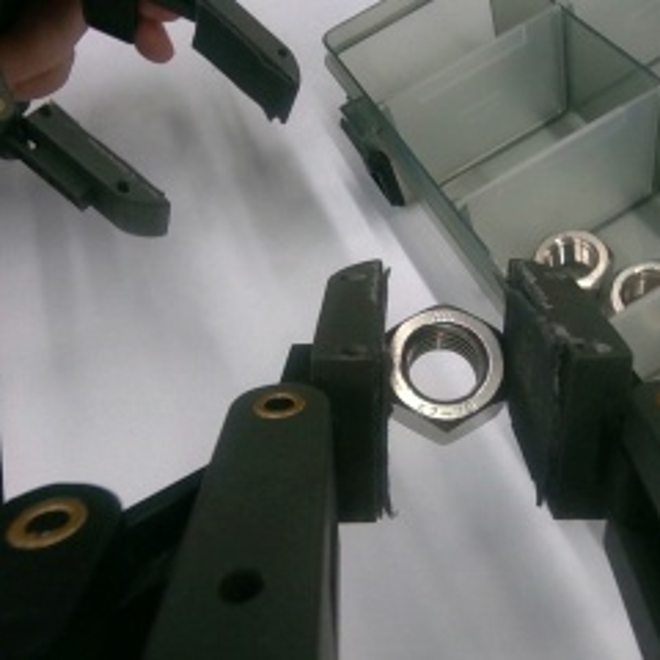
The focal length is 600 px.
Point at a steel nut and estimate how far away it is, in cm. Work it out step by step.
Position in the image: (441, 328)
Endpoints: (442, 306), (451, 438)
Size in pixels = sqrt((451 - 442)^2 + (438 - 306)^2) = 132 px
Physical size: about 2.1 cm
Distance from the camera = focal length * physical size / size in pixels = 600 * 2.1 / 132 = 9.5 cm
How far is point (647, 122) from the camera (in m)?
0.16
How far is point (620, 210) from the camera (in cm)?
18.2
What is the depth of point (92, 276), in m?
0.24
